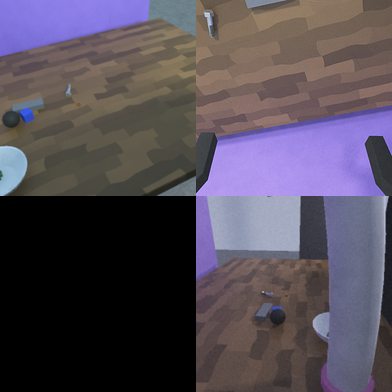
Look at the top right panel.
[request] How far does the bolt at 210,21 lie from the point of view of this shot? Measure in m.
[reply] 0.382 meters
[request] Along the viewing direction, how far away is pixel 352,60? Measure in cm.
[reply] 46.0 centimeters
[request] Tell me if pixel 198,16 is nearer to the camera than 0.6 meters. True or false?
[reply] true
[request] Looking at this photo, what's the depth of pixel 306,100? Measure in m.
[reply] 0.544 meters
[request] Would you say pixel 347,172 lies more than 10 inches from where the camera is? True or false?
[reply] true
